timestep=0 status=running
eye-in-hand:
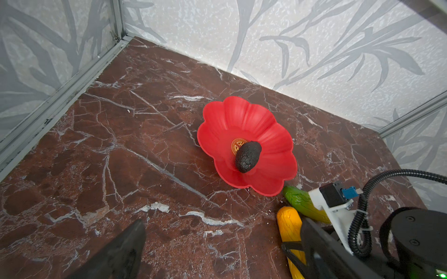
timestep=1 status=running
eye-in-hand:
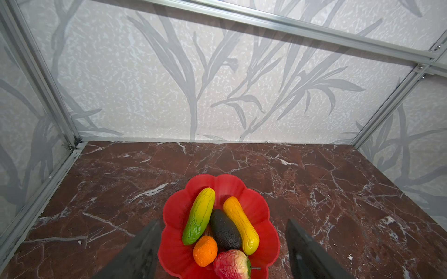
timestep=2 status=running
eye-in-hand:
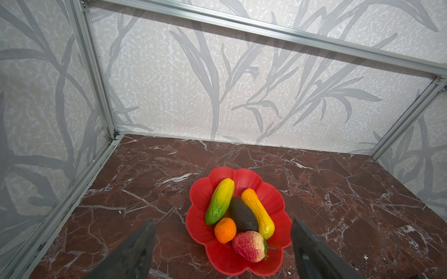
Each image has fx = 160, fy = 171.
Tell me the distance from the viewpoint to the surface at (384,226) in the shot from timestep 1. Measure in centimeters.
46.6 cm
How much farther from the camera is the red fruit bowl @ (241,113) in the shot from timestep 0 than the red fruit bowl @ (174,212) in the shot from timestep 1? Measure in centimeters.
9.0 cm
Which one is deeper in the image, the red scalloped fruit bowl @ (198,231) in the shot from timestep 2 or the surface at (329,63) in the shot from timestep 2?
the surface at (329,63) in the shot from timestep 2
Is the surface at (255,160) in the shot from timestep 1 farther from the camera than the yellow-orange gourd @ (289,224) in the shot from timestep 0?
yep
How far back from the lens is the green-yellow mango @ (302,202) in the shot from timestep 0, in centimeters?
33.4 cm
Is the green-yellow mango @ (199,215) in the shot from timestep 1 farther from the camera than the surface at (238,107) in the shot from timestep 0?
nope
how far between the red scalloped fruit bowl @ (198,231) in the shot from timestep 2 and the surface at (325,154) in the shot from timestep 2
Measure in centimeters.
65.0 cm
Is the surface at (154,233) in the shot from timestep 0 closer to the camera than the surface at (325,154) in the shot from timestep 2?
yep
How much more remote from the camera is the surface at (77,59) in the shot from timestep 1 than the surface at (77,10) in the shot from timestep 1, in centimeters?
5.4 cm
